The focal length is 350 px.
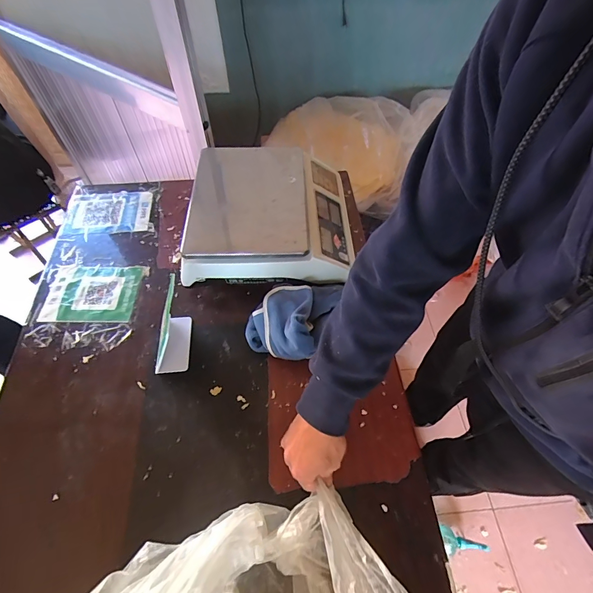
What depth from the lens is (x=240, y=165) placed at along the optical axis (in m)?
0.736

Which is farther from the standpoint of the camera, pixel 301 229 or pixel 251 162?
pixel 251 162

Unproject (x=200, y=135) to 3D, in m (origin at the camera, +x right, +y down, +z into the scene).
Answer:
(-0.403, -0.676, 1.467)

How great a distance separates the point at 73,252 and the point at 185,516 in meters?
0.577

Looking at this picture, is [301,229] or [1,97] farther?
[1,97]

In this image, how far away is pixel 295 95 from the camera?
4.356ft

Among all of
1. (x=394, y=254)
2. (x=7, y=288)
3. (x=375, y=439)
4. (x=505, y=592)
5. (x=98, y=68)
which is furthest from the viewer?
(x=7, y=288)

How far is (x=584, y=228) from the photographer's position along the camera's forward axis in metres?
0.177

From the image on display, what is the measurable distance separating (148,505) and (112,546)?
6.4 cm

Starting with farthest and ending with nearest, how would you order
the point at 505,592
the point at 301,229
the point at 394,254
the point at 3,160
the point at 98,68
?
the point at 3,160 → the point at 505,592 → the point at 98,68 → the point at 301,229 → the point at 394,254

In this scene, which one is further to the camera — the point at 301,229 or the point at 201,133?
the point at 201,133

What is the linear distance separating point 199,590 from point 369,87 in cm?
152.3

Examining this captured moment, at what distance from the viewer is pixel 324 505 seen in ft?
1.484

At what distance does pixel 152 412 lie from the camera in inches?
22.96

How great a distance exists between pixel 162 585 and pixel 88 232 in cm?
69.7

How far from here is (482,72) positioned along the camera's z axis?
24.1 centimetres

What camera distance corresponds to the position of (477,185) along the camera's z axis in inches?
10.91

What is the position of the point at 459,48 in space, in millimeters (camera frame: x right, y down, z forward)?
(601, -914, 1290)

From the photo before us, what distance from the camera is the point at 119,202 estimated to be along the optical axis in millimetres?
842

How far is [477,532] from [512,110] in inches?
52.66

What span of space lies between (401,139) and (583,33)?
1106 mm

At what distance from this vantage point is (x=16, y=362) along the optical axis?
61.7cm

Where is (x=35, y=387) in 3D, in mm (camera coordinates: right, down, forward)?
(-440, 153, 591)
